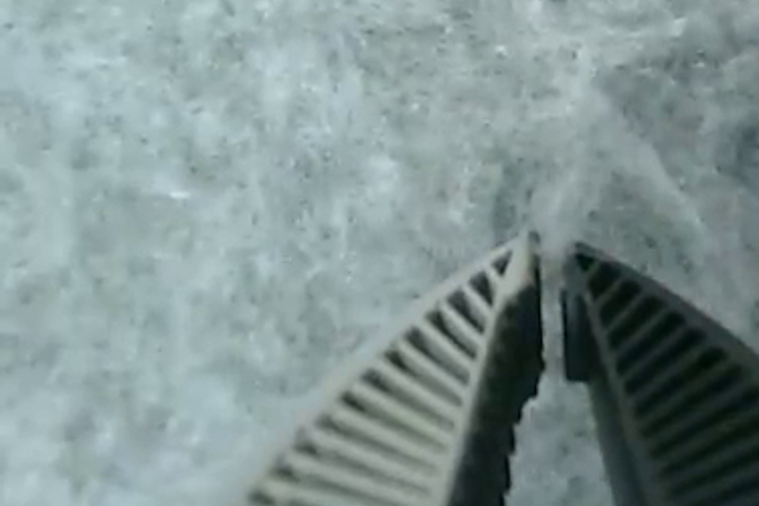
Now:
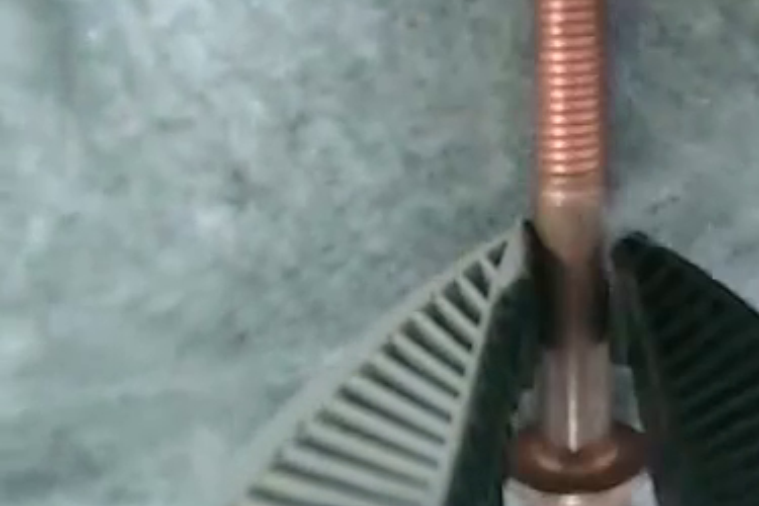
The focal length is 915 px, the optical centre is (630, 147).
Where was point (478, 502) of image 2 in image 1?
on the gripper
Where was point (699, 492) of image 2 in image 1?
on the gripper
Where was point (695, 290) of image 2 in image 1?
on the gripper
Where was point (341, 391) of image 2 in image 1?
on the gripper
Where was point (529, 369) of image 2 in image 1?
on the gripper
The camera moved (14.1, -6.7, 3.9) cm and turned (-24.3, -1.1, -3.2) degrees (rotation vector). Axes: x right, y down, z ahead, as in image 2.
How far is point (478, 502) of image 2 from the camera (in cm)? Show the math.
In image 1: it moves with the camera, so can't triangulate
Depth ≈ 9.4 cm
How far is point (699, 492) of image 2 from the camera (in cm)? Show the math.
In image 1: it moves with the camera, so can't triangulate
Depth ≈ 8.6 cm
